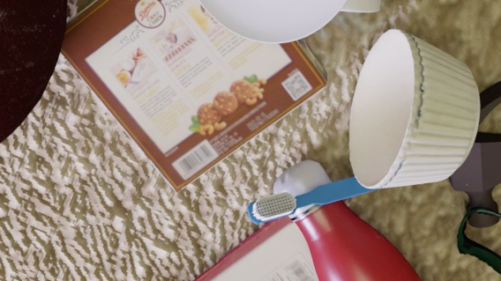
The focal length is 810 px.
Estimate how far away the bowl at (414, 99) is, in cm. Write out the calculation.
Edge pixels: (399, 29), (399, 187)
Real size ≈ 11.4 cm
Apparent size = 187 - 29 = 158 px
Distance = focal length · real size / apparent size = 810 · 11.4 / 158 = 58.4 cm
